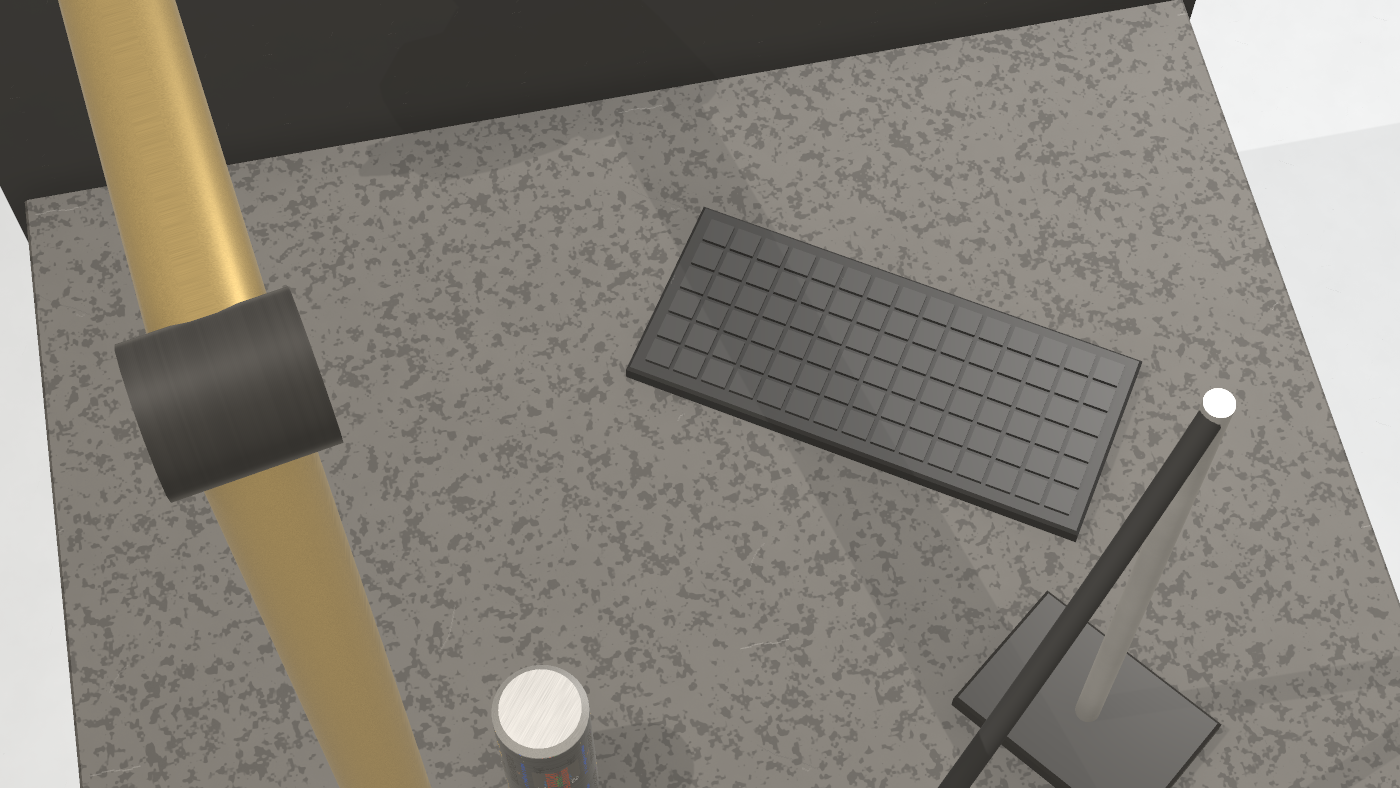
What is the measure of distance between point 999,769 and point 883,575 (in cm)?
13.9

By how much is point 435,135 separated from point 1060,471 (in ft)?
1.56

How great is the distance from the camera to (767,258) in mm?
1559

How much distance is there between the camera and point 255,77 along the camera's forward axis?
1531 mm

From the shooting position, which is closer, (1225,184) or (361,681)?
(361,681)

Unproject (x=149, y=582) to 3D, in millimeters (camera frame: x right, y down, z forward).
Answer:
(-337, 115, 1477)

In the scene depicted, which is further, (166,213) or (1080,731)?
(1080,731)

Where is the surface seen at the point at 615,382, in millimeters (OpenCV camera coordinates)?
(-54, -7, 1538)

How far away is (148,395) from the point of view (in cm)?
72.9

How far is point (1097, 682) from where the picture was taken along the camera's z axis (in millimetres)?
1362

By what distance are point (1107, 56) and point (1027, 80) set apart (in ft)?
0.19

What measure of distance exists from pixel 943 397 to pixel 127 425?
0.52 meters

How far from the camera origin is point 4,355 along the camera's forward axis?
2.52 meters

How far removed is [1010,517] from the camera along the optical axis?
1492 mm

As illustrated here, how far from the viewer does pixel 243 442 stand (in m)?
0.74

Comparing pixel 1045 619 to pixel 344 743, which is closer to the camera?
pixel 344 743

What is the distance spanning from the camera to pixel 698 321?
1539 mm

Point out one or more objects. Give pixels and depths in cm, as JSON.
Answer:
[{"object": "can", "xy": [544, 730], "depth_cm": 129.4}]
